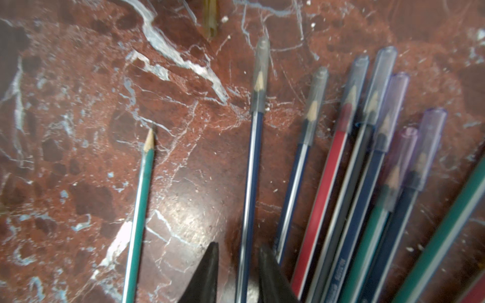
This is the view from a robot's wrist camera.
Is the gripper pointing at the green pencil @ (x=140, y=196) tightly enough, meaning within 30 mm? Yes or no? No
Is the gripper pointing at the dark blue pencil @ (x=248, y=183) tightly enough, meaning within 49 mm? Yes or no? Yes
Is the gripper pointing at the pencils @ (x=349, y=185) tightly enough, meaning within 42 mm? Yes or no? No
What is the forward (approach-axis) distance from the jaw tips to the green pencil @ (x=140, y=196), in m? About 0.025 m
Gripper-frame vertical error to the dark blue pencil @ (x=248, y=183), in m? 0.024 m up
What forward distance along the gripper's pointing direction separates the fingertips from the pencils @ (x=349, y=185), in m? About 0.020 m
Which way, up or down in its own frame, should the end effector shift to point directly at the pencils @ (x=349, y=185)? Up
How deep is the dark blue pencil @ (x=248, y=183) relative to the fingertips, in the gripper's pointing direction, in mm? About 24 mm
